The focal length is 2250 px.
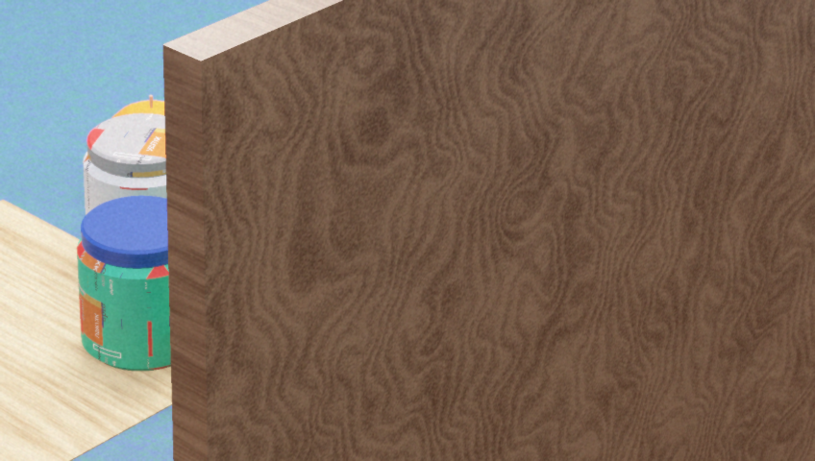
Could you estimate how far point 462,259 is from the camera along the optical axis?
100.2cm

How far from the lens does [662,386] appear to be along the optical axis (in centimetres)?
119.5

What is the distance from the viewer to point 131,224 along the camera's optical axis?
1.593m

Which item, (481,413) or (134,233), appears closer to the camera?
(481,413)

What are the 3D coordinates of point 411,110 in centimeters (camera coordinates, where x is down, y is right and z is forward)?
(-4.9, 0.2, 93.2)

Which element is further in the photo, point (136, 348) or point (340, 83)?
point (136, 348)

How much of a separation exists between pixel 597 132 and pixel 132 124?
727 millimetres

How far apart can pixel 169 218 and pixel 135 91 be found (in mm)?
1153

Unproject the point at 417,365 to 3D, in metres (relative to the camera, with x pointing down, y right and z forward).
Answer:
(0.060, 0.004, 1.004)

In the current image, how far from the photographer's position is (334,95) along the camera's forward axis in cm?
88.9

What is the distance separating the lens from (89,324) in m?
1.604

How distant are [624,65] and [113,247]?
23.80 inches

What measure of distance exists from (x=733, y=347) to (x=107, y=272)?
509 millimetres

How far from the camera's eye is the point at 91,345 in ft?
5.287

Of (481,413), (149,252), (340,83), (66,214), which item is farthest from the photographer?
(66,214)

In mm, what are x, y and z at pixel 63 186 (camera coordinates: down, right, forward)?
(-36, -282, 1848)

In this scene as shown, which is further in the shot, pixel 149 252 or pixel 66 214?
pixel 66 214

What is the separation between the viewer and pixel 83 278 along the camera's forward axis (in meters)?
1.591

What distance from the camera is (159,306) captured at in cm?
158.2

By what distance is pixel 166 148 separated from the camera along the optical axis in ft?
2.797

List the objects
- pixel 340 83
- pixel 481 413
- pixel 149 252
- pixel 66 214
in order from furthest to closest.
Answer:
pixel 66 214 → pixel 149 252 → pixel 481 413 → pixel 340 83

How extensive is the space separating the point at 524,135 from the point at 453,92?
0.215ft

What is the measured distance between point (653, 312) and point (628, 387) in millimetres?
42
